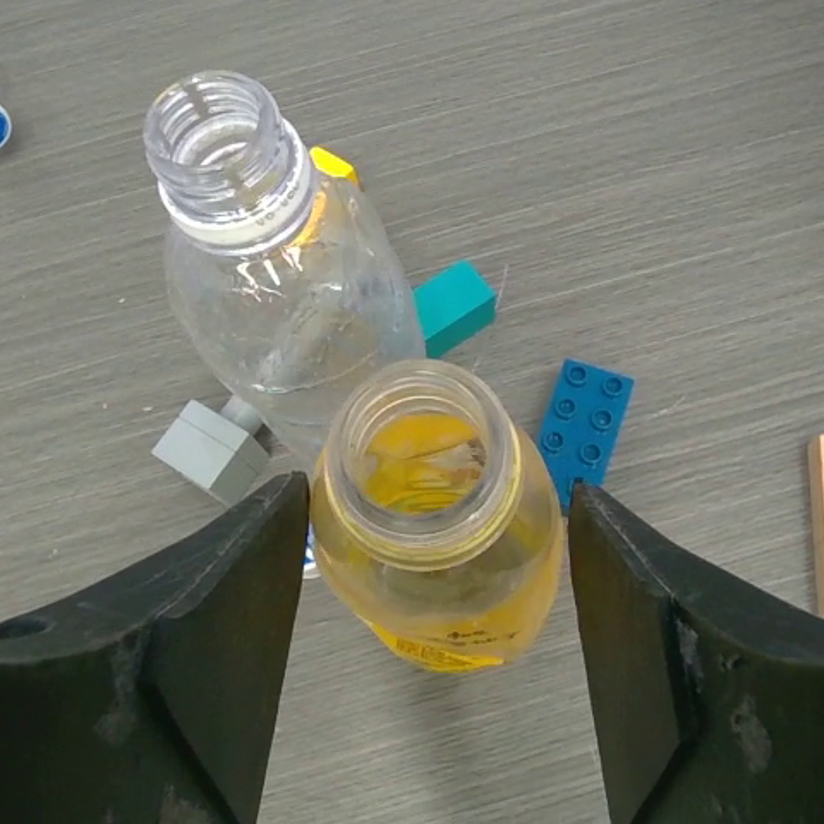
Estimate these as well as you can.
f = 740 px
Query: Sweeping a sheet leftward across the whole view, which ends up covered first: the yellow bottle at 421,575 or the blue block at 593,390?
Result: the blue block
Query: If the photo were flipped upside down, which of the yellow bottle at 421,575 or the blue block at 593,390 would end up nearer the top edge?
Result: the yellow bottle
Query: Using only one horizontal arrow key, which one, left or right, walks a crosshair from the yellow bottle at 421,575 onto the blue block at 593,390?
Result: right
Query: Sweeping a ruler's edge top-to-bottom across the picture, which object does it meet first, the blue block at 593,390 or the yellow bottle at 421,575?
Result: the blue block
